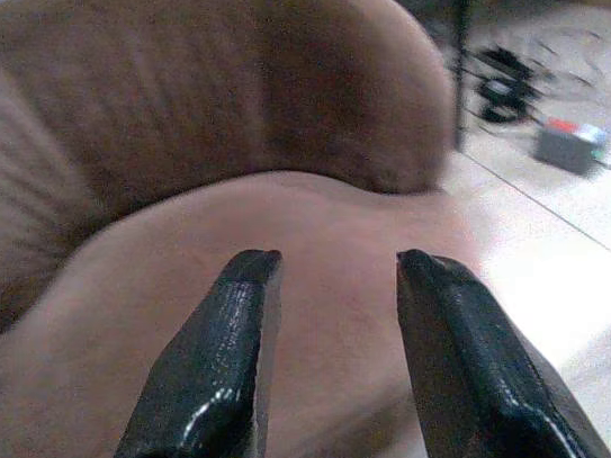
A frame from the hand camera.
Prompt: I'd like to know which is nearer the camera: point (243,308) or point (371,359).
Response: point (243,308)

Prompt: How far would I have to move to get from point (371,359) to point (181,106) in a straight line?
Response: 50.8cm

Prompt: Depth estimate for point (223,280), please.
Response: 8.0cm

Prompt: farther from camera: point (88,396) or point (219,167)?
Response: point (219,167)

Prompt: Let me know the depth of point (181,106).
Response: 75.6cm

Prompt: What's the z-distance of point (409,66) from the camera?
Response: 63.4cm

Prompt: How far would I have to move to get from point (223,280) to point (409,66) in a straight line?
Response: 62.3cm

